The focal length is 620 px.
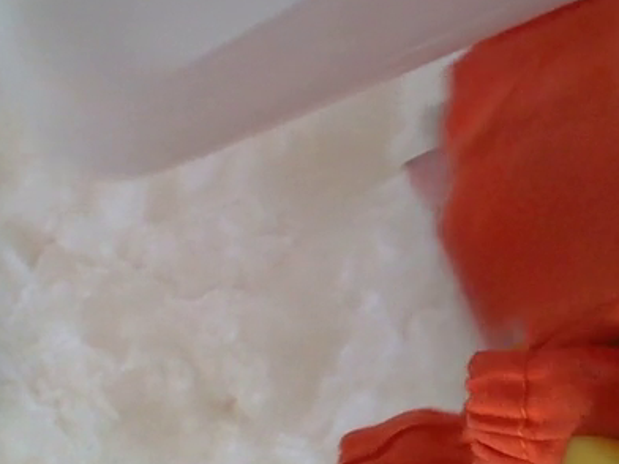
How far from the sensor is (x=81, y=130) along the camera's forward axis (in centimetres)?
10.8

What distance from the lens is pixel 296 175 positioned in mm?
212

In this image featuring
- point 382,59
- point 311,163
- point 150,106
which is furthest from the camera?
point 311,163

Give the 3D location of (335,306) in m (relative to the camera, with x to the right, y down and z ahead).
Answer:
(0.008, 0.026, 0.213)

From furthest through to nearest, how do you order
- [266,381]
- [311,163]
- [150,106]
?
1. [266,381]
2. [311,163]
3. [150,106]

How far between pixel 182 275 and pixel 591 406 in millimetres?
182

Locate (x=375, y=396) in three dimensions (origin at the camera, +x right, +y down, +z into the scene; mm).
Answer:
(22, 56, 212)

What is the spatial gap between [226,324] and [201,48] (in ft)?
0.453

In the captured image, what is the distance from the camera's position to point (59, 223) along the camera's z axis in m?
0.297

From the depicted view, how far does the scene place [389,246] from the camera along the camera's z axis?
19.8cm

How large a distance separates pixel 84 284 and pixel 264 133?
0.448 ft

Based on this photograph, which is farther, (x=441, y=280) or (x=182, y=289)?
(x=182, y=289)

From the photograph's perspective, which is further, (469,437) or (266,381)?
(266,381)

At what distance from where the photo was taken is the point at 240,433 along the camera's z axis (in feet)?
0.826

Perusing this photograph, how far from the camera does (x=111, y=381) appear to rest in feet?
0.973

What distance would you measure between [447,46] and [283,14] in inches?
0.91

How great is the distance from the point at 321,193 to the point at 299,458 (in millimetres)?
103

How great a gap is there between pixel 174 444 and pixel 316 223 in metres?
0.136

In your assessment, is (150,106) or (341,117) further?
(341,117)

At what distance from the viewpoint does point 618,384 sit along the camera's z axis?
99 millimetres

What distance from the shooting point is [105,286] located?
286mm

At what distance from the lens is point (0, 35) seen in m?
0.117

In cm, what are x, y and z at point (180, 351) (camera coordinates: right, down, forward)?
(-5.6, 5.1, 26.3)
